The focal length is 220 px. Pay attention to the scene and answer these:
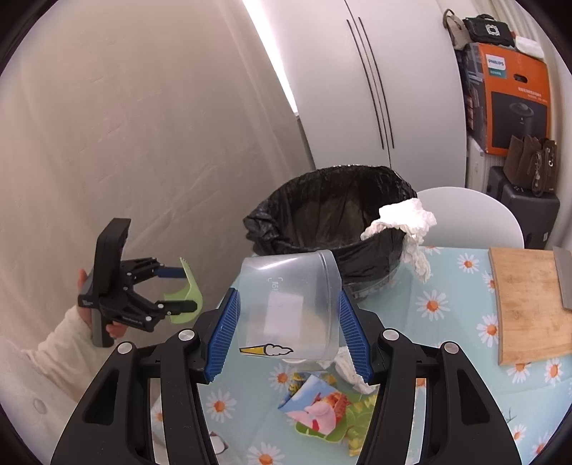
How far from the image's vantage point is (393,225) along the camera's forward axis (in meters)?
0.232

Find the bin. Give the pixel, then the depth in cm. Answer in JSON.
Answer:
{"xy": [336, 215], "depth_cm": 47.1}

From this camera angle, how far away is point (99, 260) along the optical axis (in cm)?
18.3

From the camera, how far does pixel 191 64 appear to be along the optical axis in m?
0.555

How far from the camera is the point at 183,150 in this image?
0.607m

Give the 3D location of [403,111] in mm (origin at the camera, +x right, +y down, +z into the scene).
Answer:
(634, -679, 915)

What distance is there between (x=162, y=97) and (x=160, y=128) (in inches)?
4.43

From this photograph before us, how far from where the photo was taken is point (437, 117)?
32.84 inches

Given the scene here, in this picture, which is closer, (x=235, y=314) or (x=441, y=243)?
(x=235, y=314)

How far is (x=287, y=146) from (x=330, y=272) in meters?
1.116

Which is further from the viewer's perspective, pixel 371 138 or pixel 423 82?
pixel 371 138

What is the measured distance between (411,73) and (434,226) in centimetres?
90.5

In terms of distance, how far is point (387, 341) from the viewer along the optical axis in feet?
0.228

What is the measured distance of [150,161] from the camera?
514mm

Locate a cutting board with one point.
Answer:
(529,300)

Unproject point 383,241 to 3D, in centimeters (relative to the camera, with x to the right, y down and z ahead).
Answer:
(11.7, 0.5, 24.6)

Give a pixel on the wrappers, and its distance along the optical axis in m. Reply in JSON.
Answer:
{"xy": [318, 408], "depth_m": 0.221}

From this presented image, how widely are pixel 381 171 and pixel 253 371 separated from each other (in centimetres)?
42.3

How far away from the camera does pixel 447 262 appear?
360 millimetres

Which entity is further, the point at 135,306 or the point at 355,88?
the point at 355,88

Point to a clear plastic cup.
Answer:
[290, 304]
